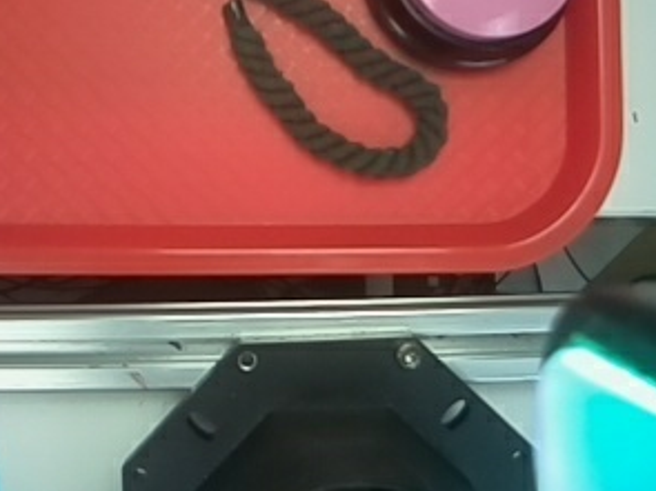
Question: the depth at point (156, 185)? I need it in cm. Just the number.
Answer: 29.9

Question: Compute the depth of the red tray at (156, 216) in camera coordinates. I need it in cm. Just the number. Not visible? Then just say 'null'.
Answer: 30.0

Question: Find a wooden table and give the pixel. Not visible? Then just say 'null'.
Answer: null

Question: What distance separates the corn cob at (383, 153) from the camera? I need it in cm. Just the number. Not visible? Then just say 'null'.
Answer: null

